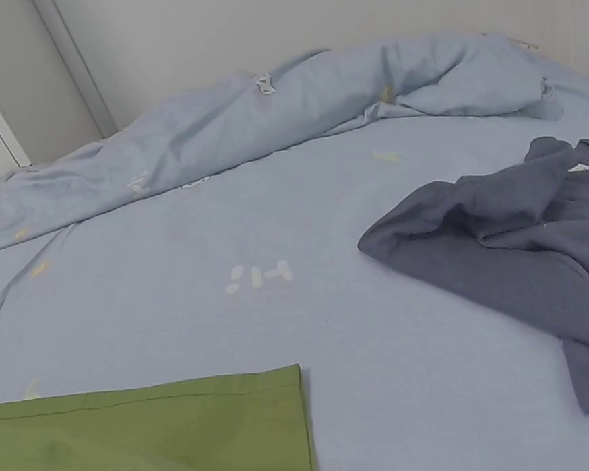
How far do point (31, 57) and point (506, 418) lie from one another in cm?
158.5

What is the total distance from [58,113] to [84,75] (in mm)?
252

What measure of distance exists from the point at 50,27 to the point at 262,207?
4.929 ft

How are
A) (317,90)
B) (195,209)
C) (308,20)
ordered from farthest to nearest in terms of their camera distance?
(308,20) → (317,90) → (195,209)

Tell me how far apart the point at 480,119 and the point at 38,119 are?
4.233 ft

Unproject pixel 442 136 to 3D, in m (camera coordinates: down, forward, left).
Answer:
(-0.125, 0.441, -0.183)

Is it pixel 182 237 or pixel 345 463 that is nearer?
pixel 345 463

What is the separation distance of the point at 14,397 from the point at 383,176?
394 mm

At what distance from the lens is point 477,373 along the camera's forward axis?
169 mm

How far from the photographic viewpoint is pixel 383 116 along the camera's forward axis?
0.534 m

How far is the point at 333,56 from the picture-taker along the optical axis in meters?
0.568

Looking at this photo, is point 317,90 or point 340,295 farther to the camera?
point 317,90

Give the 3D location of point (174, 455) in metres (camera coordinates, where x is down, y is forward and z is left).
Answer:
(0.105, 0.139, 0.054)

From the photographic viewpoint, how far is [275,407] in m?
0.164

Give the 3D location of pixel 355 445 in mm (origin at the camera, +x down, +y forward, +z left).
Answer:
(93, 145, -33)

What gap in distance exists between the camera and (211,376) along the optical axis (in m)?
0.190

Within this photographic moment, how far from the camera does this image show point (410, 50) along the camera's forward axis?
526mm

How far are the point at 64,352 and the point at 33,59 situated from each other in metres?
1.379

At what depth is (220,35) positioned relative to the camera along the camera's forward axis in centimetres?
128.0

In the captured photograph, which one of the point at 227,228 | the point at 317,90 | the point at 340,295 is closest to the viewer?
the point at 340,295

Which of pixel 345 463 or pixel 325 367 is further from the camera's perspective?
pixel 325 367

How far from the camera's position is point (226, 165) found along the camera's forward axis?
47.6cm

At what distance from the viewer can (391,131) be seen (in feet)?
1.577
